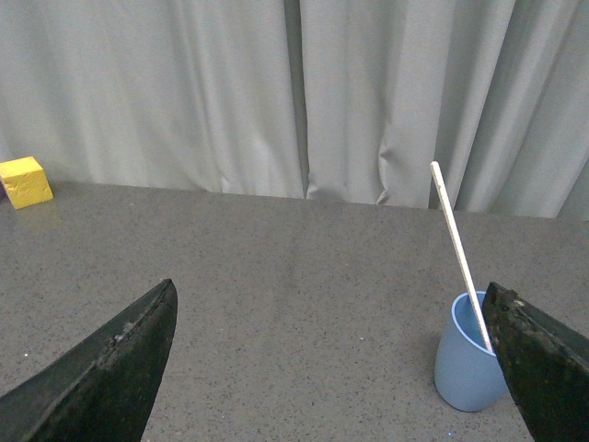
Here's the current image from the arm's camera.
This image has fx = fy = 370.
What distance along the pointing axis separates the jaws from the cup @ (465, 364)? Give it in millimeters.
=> About 140 millimeters
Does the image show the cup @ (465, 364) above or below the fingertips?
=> Below
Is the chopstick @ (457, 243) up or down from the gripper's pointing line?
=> Down
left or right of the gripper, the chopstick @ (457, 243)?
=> Right
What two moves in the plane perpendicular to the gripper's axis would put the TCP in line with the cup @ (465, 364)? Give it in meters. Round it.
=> Right by 0.14 meters / down by 0.20 meters
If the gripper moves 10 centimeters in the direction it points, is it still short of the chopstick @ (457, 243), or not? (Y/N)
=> Y
